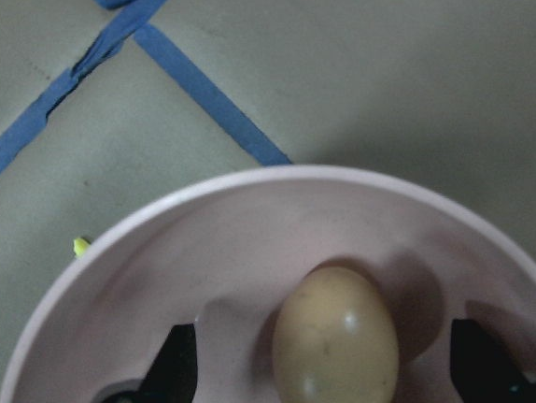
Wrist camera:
Question: What's the depth to the egg?
Options: 273 mm | 65 mm | 134 mm
Answer: 134 mm

